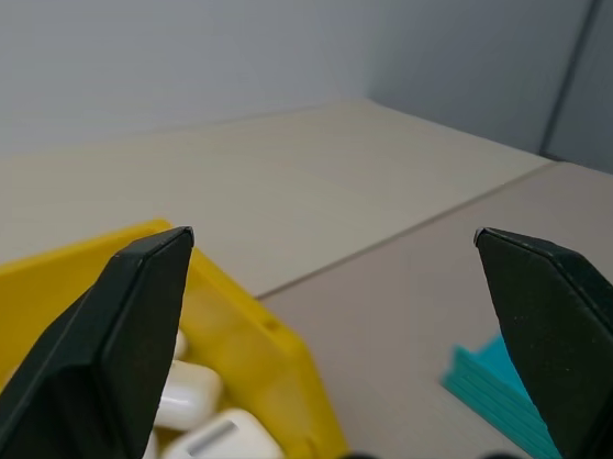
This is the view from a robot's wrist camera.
Which lies at the greater depth: the spot at (342, 323) or the spot at (463, 438)? Probably the spot at (342, 323).
Which lies at the greater depth: the spot at (225, 455) or the spot at (588, 277)? Probably the spot at (225, 455).
Which lies at the greater depth: the spot at (502, 182) or the spot at (588, 394)? Probably the spot at (502, 182).
Depth of the spot at (603, 426) from the viewer? It's roughly 0.066 meters from the lens.
Next, the distance between the spot at (463, 438) and the spot at (588, 394). About 0.191 meters apart.
